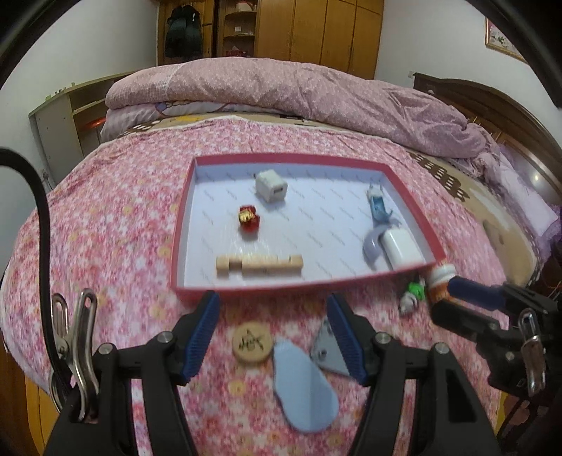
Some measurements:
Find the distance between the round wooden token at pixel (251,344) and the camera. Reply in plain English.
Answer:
Roughly 14.4cm from the viewpoint.
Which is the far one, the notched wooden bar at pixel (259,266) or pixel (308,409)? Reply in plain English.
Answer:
The notched wooden bar at pixel (259,266) is deeper.
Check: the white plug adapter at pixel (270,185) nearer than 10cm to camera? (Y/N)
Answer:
N
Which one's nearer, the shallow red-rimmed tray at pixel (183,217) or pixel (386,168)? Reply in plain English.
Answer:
It's the shallow red-rimmed tray at pixel (183,217).
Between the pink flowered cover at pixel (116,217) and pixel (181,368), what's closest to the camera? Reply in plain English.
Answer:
Pixel (181,368) is closest.
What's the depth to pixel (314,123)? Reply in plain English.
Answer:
Roughly 60.0cm.
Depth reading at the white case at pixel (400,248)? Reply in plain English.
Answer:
Close to 20.1cm.
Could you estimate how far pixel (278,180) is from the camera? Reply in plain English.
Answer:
Roughly 23.0cm.
